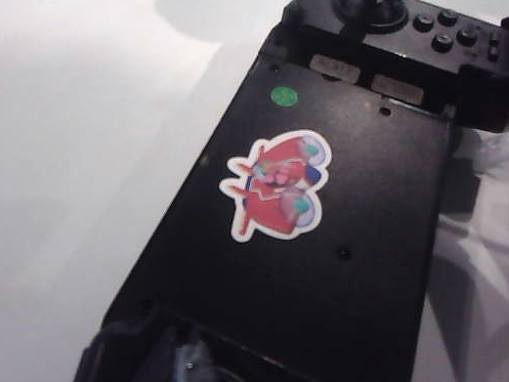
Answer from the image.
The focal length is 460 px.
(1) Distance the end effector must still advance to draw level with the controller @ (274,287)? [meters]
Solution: Approx. 0.031 meters.
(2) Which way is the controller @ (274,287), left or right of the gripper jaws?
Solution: For the controller @ (274,287), it's right.
